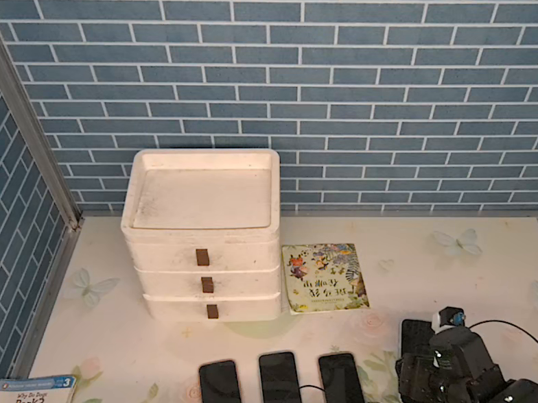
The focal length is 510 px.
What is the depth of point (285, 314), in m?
1.047
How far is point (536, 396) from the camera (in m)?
0.615
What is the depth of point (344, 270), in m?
1.123
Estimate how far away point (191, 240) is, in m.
0.863
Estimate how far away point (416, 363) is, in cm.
77.3
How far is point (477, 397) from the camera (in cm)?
64.3
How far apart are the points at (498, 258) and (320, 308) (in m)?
0.441
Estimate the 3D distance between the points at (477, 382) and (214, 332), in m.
0.545
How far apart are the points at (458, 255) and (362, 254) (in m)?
0.220
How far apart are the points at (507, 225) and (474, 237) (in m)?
0.096
